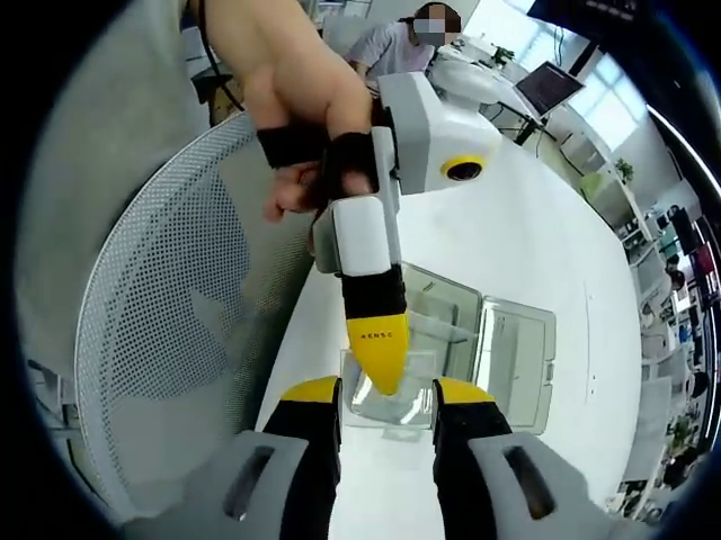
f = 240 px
Could you tell me how far apart point (528,443) and point (455,353) really are in millimeters?
229 mm
Find the depth of point (528,443). (Unit: millimeters)
47 mm
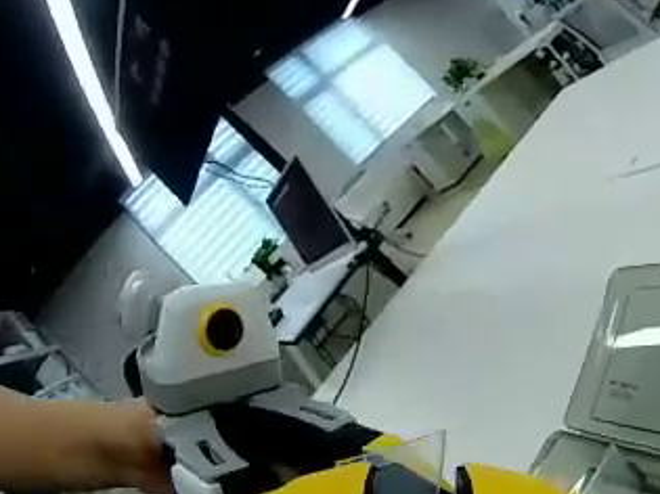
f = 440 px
Could you tell me how far apart point (594,120) and point (302,235) really are in millimeters?
732 mm
Find the depth of point (302,235). (Unit: millimeters)
1119 mm
